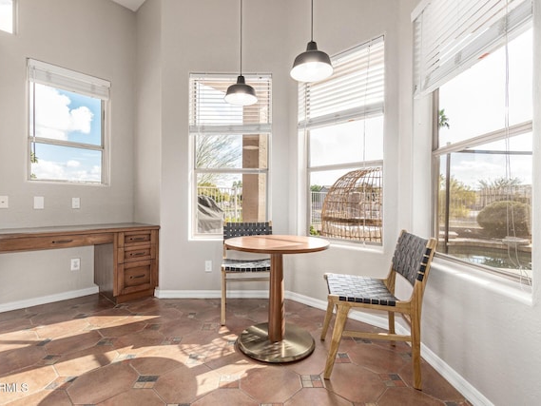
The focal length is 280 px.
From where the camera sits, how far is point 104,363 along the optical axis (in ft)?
6.23

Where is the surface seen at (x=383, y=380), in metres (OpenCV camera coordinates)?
(0.70, 1.11, 1.78)

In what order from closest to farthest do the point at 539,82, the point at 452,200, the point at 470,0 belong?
the point at 539,82
the point at 470,0
the point at 452,200

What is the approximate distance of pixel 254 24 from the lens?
3239mm

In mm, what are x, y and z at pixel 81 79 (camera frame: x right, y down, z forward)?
(-2184, -1425, 3235)

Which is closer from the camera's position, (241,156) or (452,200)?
(452,200)

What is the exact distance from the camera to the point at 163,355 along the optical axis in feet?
6.63

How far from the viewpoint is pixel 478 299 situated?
1.59m

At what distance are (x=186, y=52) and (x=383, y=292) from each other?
10.4 feet

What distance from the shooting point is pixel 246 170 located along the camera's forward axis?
3341 mm

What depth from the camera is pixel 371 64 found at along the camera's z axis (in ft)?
8.65

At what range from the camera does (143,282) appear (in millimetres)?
3141

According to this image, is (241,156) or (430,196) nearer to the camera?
(430,196)

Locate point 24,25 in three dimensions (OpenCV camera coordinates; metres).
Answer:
(-2.50, -1.80, 2.84)

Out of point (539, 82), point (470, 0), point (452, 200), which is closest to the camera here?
point (539, 82)

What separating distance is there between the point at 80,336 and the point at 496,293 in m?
2.88

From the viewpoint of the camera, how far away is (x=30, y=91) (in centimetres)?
292

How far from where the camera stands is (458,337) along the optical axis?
5.69 feet

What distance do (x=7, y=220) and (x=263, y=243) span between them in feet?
8.54

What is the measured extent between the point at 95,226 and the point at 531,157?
358 cm

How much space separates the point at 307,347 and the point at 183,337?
1003 millimetres

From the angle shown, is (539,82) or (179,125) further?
(179,125)

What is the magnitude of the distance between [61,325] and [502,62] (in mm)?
3752
